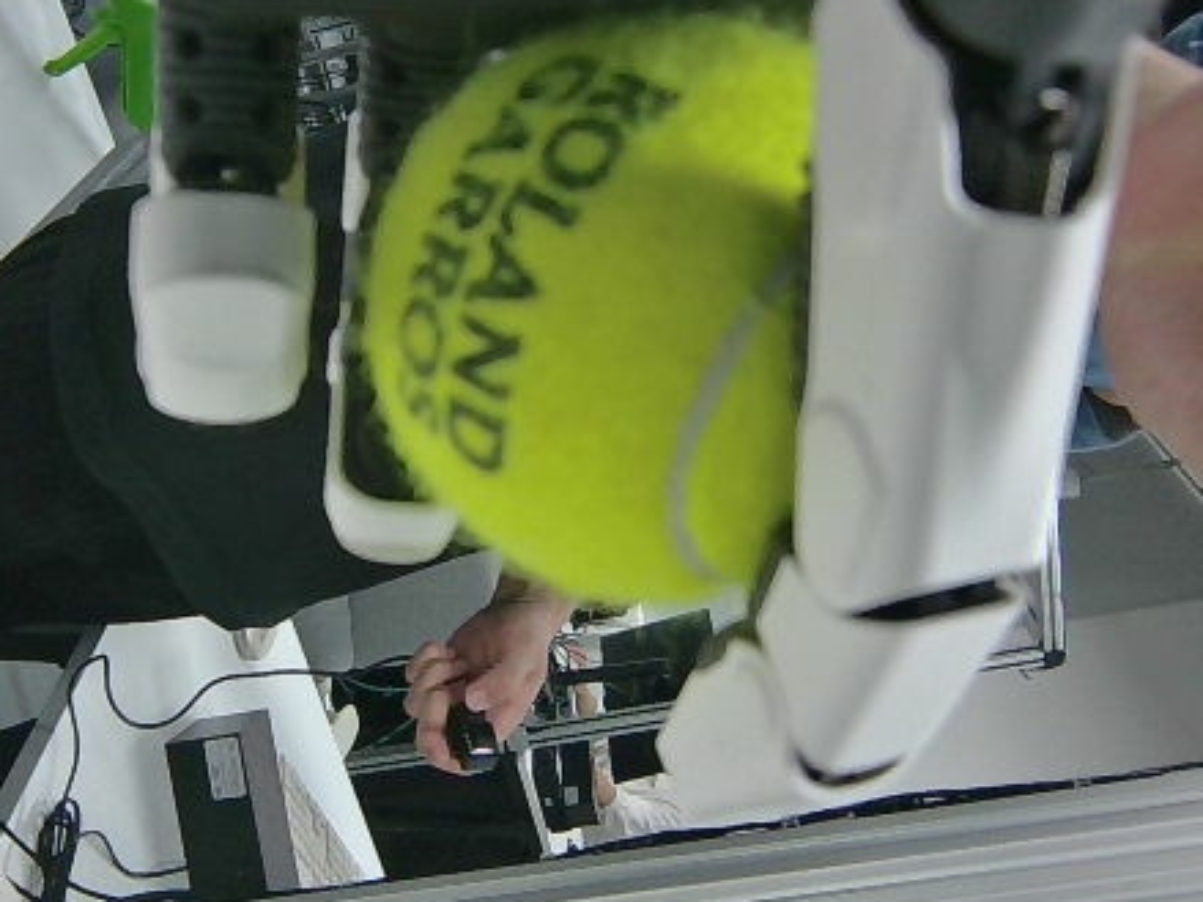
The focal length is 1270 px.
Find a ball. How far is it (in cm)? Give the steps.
Location: (587, 259)
Endpoints: (574, 592), (594, 22)
Size in pixels = √((594 − 574)² + (592 − 22)²) = 570 px
Actual size ≈ 4.8 cm
Distance from the camera = focal length × actual size / size in pixels = 1270 × 4.8 / 570 = 10.7 cm
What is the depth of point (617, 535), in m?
0.10
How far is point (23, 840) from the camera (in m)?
0.81
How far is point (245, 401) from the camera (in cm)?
13.9
